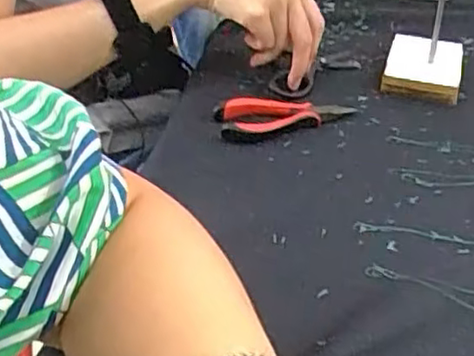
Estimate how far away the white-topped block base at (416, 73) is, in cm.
63.9
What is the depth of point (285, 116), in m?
0.55
